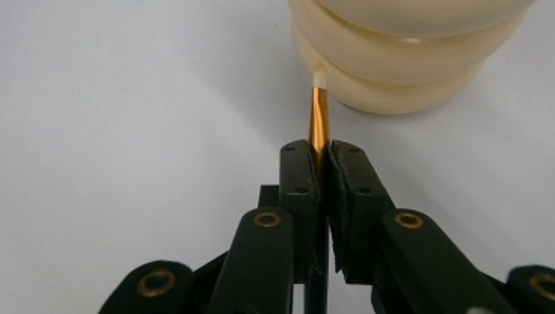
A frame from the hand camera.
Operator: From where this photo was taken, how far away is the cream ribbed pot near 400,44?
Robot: Around 11.8cm.
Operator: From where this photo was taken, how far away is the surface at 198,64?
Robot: Around 20.3cm.
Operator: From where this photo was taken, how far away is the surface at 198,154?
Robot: Around 18.8cm.
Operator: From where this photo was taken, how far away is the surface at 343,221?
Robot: Around 7.8cm.
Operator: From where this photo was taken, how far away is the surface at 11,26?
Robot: Around 22.9cm.
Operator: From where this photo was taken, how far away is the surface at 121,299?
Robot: Around 5.4cm.
